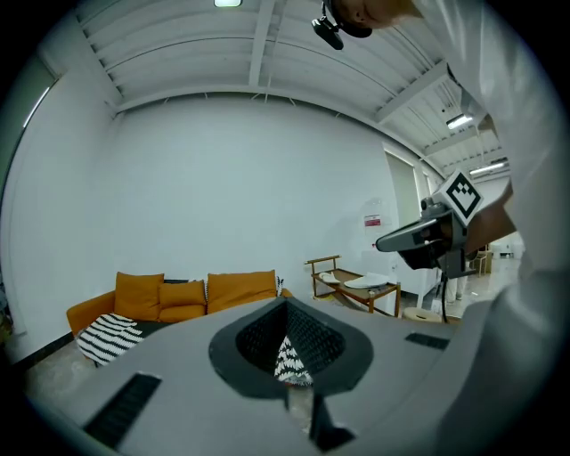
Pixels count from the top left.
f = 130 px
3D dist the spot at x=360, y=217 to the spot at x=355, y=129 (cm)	146
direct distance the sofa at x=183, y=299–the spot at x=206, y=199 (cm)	86
